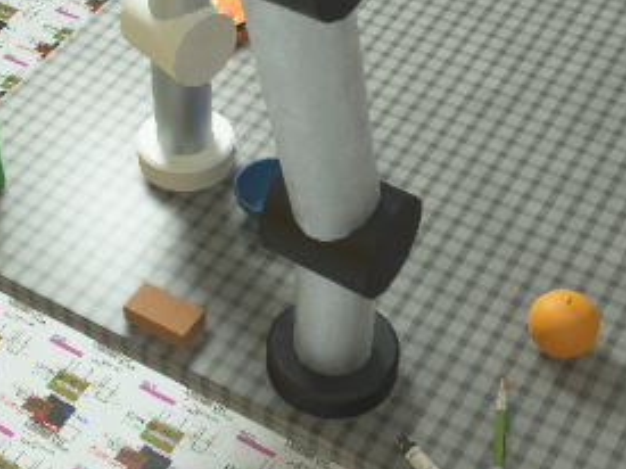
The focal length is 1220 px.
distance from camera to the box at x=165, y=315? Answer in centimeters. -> Looking through the camera, the box at x=165, y=315 is about 114.7 cm away.
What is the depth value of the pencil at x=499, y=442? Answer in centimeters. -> The camera is separated from the pencil at x=499, y=442 by 108.0 cm.
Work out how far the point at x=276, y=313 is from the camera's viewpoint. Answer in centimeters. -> The range from the camera to the point at x=276, y=313 is 118.0 cm.
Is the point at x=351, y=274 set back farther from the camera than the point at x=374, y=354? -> no
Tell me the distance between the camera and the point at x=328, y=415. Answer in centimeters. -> From where the picture was taken, the point at x=328, y=415 is about 109.1 cm away.
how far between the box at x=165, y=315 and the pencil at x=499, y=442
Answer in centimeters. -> The 3D distance between the box at x=165, y=315 and the pencil at x=499, y=442 comes to 32.1 cm.
